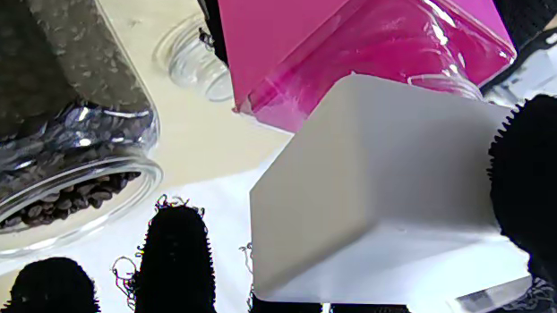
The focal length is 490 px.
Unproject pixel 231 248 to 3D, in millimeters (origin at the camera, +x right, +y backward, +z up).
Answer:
(-80, -835, -160)

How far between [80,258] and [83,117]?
0.478 m

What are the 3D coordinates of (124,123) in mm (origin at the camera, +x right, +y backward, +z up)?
(-69, -227, 14)

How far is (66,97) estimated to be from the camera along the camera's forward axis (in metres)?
0.206

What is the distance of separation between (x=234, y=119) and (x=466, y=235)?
0.619 meters

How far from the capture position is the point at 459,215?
0.256 ft

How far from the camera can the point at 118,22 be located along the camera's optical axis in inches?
14.52

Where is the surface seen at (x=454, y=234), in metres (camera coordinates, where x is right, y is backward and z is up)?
(0.028, -0.077, -0.013)

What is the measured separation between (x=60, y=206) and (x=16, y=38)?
0.082 metres

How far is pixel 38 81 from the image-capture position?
205 millimetres

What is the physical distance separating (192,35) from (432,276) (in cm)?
36.1

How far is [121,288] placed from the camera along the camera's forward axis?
25.03 inches

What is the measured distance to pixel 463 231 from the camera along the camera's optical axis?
77 millimetres

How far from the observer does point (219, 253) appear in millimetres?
804

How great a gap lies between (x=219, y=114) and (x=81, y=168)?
0.437 metres

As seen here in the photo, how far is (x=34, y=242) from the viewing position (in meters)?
0.251

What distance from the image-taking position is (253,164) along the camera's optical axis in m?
0.985
